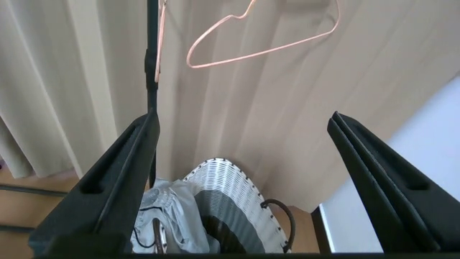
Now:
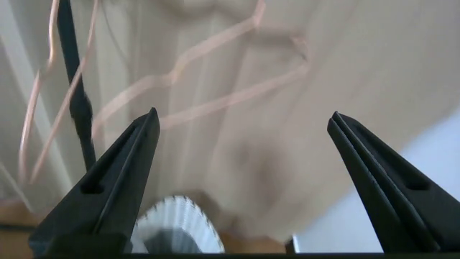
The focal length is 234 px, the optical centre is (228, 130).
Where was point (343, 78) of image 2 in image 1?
[371, 37]
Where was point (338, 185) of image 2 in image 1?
hidden
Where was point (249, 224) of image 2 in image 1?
[278, 194]
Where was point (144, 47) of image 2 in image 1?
[192, 17]
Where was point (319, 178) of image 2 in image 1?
hidden
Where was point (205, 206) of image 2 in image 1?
hidden
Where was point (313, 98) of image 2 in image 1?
[341, 60]
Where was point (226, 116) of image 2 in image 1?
[260, 82]
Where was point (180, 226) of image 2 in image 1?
[219, 186]
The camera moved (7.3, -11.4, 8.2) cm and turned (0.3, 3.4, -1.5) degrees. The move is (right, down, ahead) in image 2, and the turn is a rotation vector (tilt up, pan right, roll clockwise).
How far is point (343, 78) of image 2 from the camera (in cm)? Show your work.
Match in image 1: (371, 37)
Lens distortion: small
Without the rotation = (371, 37) rotated by (-0.3, -3.4, 1.5) degrees = (355, 45)
Disparity in y = 45 - 78 = -33 px
Pixels from centre = 45 - 130 = -85 px
Depth = (focal length * move down - pixels from centre * move ahead) / disparity = (234 * (-11.4) - (-85) * 8.2) / (-33) = (-2667.6 - (-697)) / (-33) = -1970.6 / (-33) = 59.7 cm
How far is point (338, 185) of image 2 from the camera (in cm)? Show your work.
Match in image 1: hidden, so can't triangulate
Estimated depth ≈ 85.9 cm
